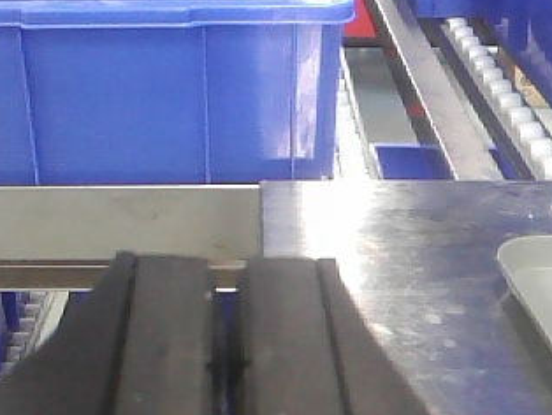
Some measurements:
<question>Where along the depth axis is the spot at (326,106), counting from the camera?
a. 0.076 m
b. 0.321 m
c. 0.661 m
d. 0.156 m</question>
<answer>c</answer>
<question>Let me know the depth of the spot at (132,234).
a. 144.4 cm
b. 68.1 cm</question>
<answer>b</answer>
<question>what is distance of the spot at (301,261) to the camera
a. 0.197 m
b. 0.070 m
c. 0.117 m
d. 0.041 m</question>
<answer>c</answer>
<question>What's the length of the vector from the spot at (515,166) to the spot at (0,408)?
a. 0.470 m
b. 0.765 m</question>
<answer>b</answer>
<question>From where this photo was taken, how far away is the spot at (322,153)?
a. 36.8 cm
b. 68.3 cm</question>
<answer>b</answer>
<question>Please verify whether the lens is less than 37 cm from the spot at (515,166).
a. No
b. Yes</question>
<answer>a</answer>
